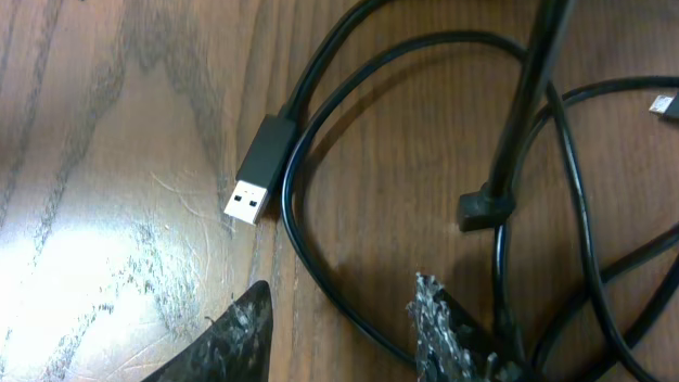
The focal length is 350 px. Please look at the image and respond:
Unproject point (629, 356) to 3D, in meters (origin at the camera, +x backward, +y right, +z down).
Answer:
(-0.124, 0.102, 0.058)

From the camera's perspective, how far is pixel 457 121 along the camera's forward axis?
5.41 inches

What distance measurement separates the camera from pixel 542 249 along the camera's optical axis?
0.431 ft

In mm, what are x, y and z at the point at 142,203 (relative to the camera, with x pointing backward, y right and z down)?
(-129, -73, 5)

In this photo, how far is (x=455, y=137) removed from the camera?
0.448 feet

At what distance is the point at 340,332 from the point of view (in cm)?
12.5

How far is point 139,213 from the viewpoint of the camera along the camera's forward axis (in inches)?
5.06

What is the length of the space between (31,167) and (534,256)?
191 millimetres

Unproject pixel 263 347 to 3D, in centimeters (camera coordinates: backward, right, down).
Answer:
(-9.3, -2.0, 4.2)

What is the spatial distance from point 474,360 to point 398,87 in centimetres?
10.5

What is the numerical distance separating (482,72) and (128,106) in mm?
140

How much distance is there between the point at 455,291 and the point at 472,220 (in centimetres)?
2.6

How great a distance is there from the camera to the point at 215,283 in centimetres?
12.6

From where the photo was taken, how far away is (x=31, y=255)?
12.5cm

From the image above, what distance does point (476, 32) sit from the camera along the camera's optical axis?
14.1 cm

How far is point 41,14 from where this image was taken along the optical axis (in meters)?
0.139

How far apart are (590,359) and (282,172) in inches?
5.12

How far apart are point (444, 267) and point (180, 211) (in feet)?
0.326
